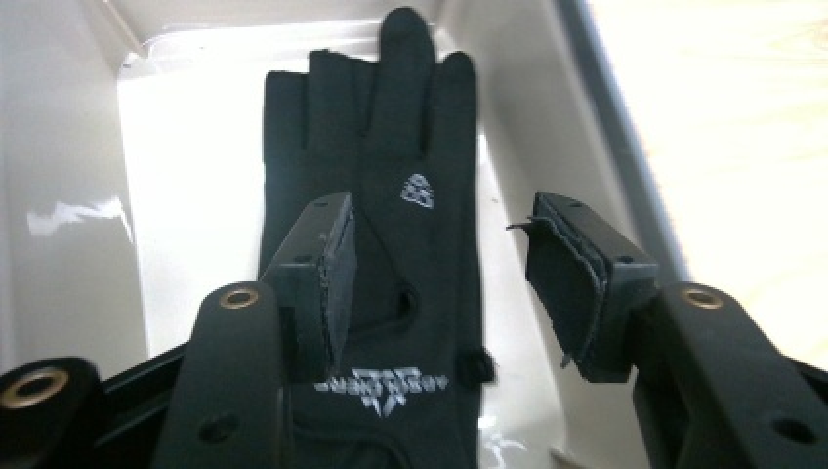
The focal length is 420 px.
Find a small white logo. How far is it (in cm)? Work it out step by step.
Position in the image: (375, 385)
Edge pixels: (381, 371), (383, 417)
Apparent size = √((383 - 381)² + (417 - 371)²) = 46 px
Actual size ≈ 1.8 cm
Distance from the camera = focal length · actual size / apparent size = 420 · 1.8 / 46 = 16.4 cm
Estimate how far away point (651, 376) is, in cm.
7.2
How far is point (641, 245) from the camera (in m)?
0.137
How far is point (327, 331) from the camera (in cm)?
8.1
